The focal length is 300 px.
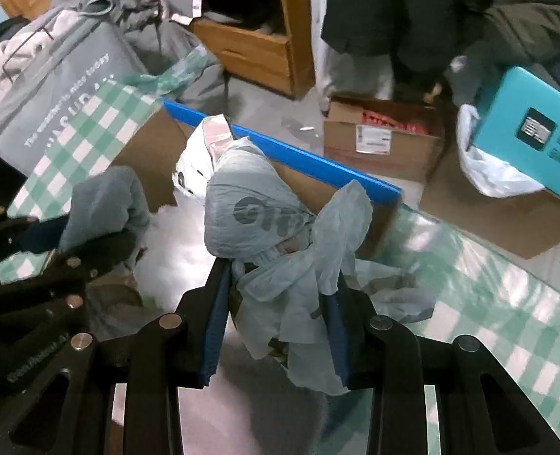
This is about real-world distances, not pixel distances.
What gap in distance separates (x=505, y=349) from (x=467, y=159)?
266mm

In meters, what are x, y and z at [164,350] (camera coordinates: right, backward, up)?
(-0.029, -0.068, -0.032)

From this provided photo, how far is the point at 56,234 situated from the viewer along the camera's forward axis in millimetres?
138

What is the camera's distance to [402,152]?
60.2 centimetres

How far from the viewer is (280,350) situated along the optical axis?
0.387 feet

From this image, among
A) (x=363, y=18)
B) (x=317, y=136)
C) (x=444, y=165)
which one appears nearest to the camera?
(x=363, y=18)

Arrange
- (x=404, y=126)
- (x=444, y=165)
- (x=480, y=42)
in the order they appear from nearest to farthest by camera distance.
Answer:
(x=480, y=42) < (x=444, y=165) < (x=404, y=126)

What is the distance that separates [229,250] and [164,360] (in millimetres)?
53

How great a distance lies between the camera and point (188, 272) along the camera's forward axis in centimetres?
18.8

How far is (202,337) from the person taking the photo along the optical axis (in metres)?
0.077

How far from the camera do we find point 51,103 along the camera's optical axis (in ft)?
1.265

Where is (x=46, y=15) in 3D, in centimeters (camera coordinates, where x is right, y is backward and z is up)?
(-56.9, -41.6, 48.6)

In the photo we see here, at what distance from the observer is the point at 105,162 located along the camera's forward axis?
0.384 metres

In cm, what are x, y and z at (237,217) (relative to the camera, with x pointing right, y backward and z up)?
(-1.5, -10.8, 0.4)

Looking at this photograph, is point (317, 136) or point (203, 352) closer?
point (203, 352)

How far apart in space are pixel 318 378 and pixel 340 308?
0.049 metres

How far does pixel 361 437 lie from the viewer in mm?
214

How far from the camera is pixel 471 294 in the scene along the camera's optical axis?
0.791ft

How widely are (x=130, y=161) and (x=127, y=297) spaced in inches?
4.81

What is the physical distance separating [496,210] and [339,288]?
1.739ft

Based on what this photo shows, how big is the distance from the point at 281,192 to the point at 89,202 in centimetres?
10.1

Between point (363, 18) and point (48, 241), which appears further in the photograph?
point (363, 18)

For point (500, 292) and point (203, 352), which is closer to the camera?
point (203, 352)
